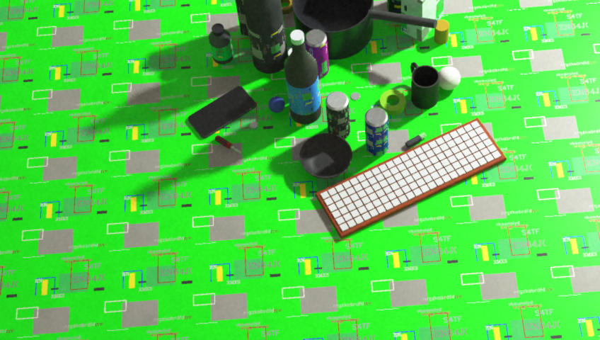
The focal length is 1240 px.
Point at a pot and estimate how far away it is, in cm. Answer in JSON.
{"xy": [347, 23], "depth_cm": 313.5}
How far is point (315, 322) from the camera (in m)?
2.717
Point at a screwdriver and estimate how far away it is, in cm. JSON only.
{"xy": [226, 144], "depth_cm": 295.6}
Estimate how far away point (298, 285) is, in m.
2.766
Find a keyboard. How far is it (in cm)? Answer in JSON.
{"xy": [410, 178], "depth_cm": 287.1}
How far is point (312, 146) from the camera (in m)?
2.933
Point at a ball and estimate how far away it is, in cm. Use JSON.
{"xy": [448, 78], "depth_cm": 296.8}
